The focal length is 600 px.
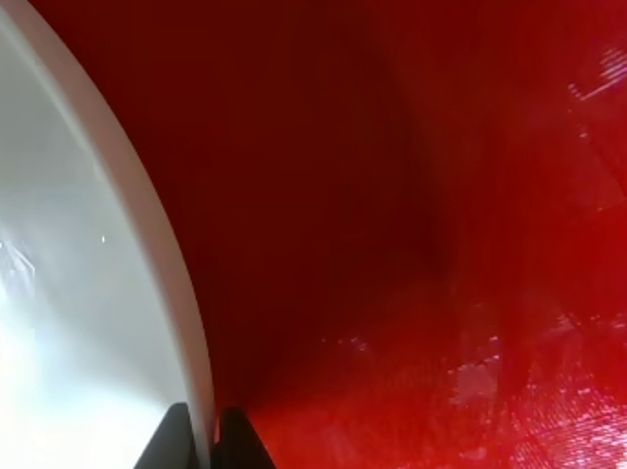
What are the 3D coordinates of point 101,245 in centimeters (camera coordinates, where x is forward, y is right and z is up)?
(9.5, -3.5, -0.2)

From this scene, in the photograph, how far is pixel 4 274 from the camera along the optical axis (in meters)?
0.104

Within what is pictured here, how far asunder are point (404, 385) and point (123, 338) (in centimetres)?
4.7

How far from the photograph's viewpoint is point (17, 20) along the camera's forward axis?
8.5 centimetres

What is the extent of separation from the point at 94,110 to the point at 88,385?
0.171 ft

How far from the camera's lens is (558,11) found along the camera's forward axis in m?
0.073

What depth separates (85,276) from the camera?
98 millimetres

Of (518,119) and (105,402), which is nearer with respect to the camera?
(518,119)

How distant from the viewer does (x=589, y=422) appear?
8.9 cm

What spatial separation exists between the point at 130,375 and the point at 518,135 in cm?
7.3

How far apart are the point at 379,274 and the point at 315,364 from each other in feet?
0.063

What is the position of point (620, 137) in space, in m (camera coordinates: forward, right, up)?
(0.076, 0.035, 0.011)

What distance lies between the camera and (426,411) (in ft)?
0.312

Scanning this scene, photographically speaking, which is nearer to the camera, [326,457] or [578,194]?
[578,194]

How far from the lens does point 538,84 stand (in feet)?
0.250

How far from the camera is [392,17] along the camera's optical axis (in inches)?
3.04

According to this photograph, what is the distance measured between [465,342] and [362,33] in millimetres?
45

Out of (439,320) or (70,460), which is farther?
(70,460)

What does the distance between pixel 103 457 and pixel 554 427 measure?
7.9cm

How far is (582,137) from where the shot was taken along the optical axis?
0.253ft

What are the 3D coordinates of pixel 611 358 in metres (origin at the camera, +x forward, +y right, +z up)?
(0.085, 0.038, -0.016)
